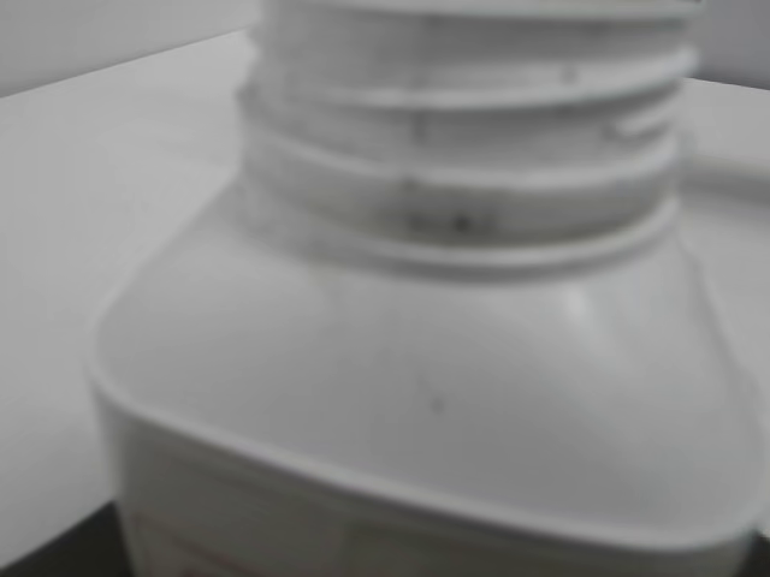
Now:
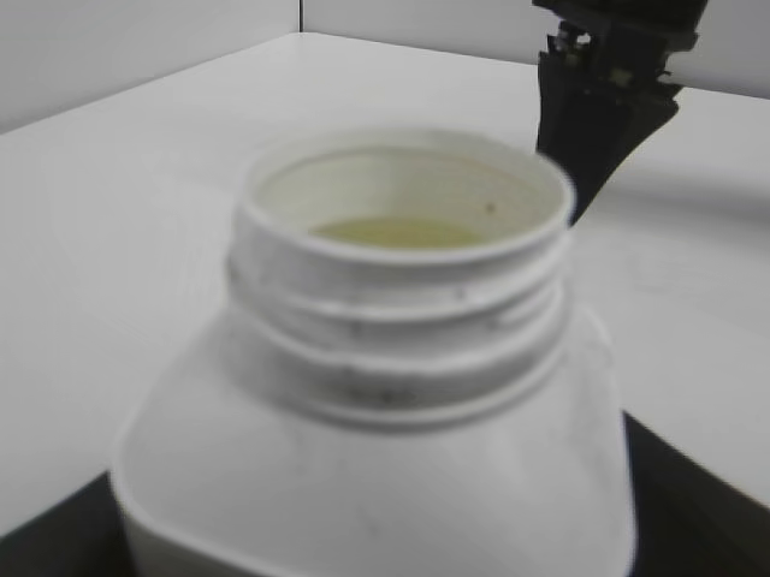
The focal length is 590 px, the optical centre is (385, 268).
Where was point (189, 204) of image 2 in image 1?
[178, 168]
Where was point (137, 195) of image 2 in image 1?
[122, 157]
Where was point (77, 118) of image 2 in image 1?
[60, 84]
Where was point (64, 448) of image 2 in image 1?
[37, 407]
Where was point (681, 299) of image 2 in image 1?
[700, 266]
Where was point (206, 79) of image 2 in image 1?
[196, 52]
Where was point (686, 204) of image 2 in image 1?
[697, 177]
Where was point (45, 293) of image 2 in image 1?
[20, 250]
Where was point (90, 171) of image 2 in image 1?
[72, 134]
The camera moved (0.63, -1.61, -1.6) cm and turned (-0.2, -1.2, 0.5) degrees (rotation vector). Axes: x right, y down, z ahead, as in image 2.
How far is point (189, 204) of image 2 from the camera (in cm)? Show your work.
In image 1: (178, 168)
Lens distortion: small
Without the rotation = (178, 168) rotated by (0.2, 1.2, -0.5) degrees = (191, 168)
Disparity in y = 168 − 204 = -36 px
Pixels from centre = 168 − 268 = -100 px
Depth = (focal length × move down − pixels from centre × move ahead) / disparity = (590 × (-1.61) − (-100) × (-1.6)) / (-36) = (-949.9 − 160) / (-36) = -1109.9 / (-36) = 30.8 cm
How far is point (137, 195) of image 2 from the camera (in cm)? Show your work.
In image 1: (122, 157)
Lens distortion: small
Without the rotation = (122, 157) rotated by (0.2, 1.2, -0.5) degrees = (136, 158)
Disparity in y = 158 − 195 = -37 px
Pixels from centre = 158 − 268 = -110 px
Depth = (focal length × move down − pixels from centre × move ahead) / disparity = (590 × (-1.61) − (-110) × (-1.6)) / (-37) = (-949.9 − 176) / (-37) = -1125.9 / (-37) = 30.4 cm
